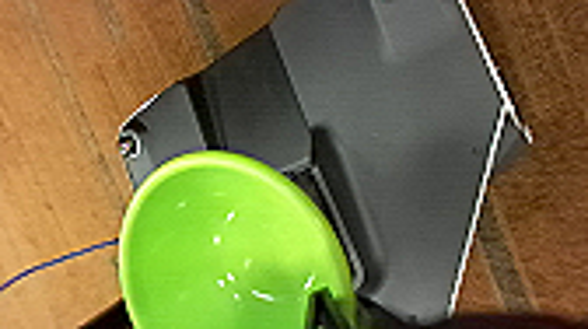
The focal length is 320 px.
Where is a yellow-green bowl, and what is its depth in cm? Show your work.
Pixel: (229, 239)
Opposite edges: (120, 239), (337, 239)
Span in the image = 337 - 120 = 217 px
Physical span ≈ 9.8 cm
Depth = focal length × physical span / span in the image = 320 × 9.8 / 217 = 14.5 cm
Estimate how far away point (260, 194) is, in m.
0.143
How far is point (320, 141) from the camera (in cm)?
43.6
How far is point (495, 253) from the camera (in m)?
0.660
